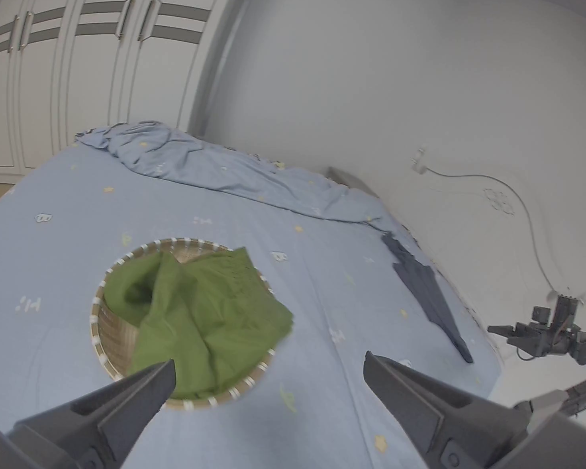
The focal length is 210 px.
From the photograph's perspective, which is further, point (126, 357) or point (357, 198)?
point (357, 198)

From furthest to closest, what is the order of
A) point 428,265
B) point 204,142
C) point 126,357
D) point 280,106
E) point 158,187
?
point 280,106, point 428,265, point 204,142, point 158,187, point 126,357

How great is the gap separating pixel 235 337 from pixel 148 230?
1.149ft

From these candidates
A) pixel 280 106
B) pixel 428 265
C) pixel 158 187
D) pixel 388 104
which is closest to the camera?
pixel 158 187

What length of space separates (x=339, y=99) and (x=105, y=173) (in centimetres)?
173.5

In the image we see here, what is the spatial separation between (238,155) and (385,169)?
1337 mm

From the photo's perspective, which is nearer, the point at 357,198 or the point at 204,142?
the point at 204,142

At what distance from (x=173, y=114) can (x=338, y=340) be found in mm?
1248

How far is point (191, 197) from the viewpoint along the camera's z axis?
1.935ft

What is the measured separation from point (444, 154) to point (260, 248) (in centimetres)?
149.6

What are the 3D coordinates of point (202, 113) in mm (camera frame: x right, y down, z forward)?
(-658, -933, 1369)

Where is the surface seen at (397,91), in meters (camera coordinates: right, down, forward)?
(0.967, -1.309, 1.614)

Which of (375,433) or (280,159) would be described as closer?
(375,433)

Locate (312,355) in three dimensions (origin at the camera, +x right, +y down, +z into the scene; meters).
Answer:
(0.041, 0.231, 0.358)

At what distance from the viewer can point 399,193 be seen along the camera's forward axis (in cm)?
156.7

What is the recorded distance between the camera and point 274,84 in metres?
1.39

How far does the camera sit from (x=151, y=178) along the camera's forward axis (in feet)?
1.91

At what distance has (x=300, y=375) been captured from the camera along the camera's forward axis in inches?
12.43

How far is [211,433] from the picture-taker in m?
0.18

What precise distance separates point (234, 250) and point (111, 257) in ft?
0.84

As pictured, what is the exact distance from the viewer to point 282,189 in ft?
2.73

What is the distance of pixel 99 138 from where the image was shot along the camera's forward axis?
58.8cm

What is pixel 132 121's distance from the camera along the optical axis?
850mm
